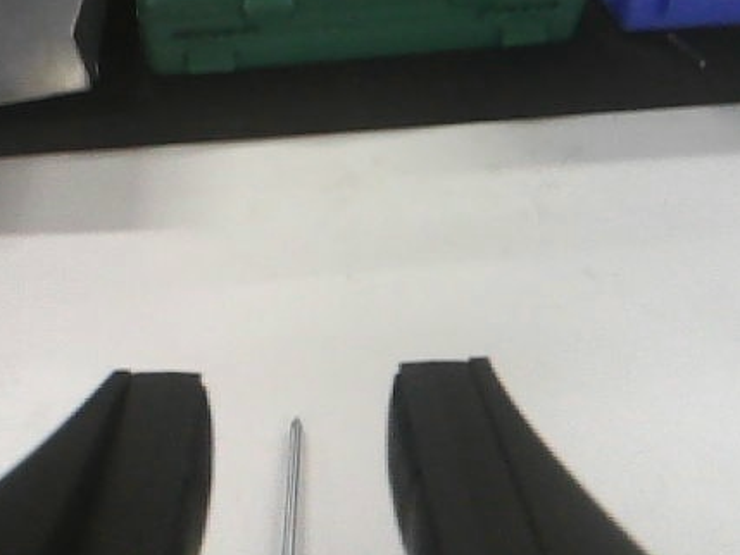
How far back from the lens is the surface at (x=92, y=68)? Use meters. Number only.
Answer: 0.533
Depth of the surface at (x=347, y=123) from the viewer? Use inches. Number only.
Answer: 25.9
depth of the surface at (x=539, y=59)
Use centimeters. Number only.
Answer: 68.7
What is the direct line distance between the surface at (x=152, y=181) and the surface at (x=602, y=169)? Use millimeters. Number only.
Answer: 330
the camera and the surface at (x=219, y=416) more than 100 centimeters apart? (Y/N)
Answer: N
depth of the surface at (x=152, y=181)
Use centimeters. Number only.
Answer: 60.9
